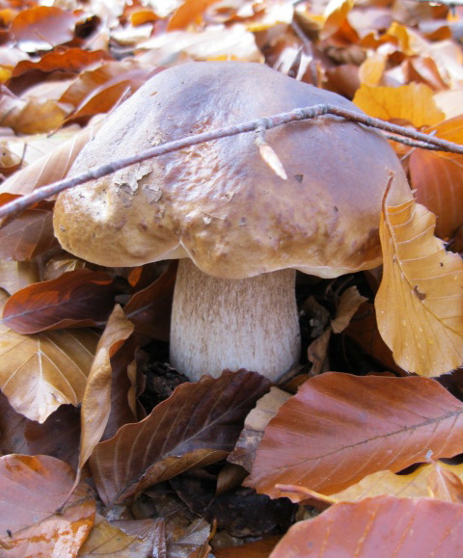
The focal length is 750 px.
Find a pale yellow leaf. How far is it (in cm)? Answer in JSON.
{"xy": [400, 103], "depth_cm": 35.1}
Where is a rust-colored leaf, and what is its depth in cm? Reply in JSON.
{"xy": [177, 434], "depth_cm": 25.9}
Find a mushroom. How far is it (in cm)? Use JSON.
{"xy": [233, 206], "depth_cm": 22.9}
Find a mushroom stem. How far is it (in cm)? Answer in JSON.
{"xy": [233, 323], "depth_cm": 28.6}
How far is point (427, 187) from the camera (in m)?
0.32
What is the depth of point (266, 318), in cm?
29.0
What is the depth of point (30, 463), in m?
0.24
